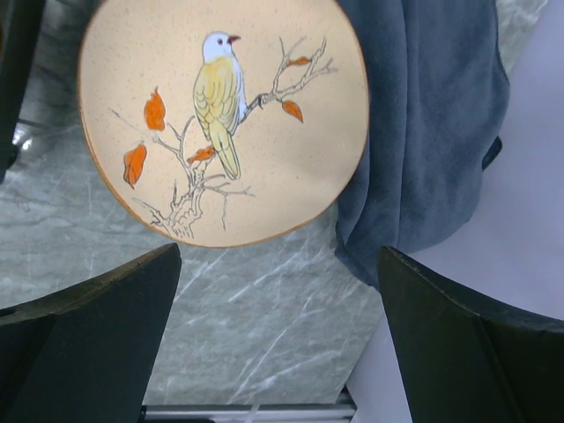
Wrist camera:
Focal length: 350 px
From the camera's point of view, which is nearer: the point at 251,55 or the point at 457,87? point at 251,55
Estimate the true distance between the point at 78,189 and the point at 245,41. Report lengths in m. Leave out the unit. 0.162
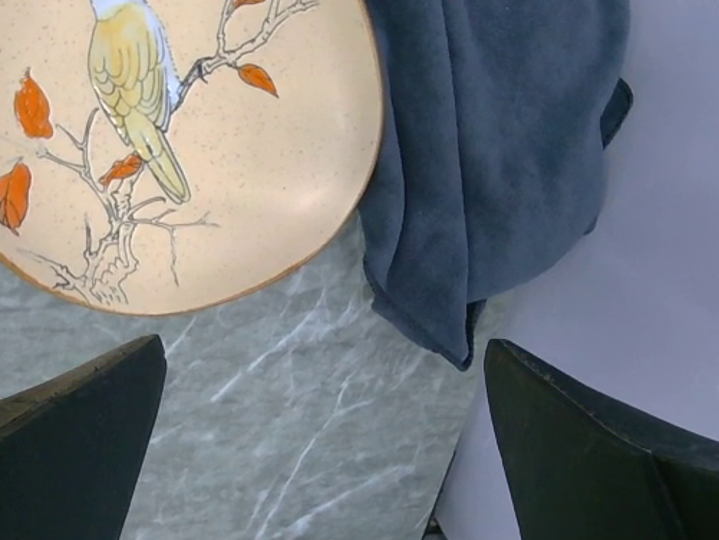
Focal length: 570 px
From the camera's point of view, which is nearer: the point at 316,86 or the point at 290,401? point at 316,86
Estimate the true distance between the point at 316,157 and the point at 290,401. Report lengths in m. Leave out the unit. 0.162
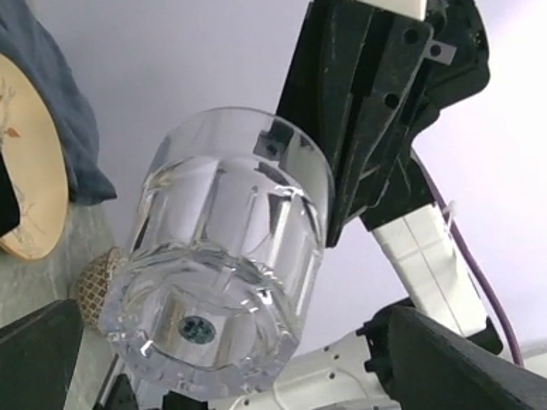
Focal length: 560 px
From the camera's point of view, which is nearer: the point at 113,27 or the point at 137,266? point at 137,266
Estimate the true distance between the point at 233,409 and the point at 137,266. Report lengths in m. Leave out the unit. 0.483
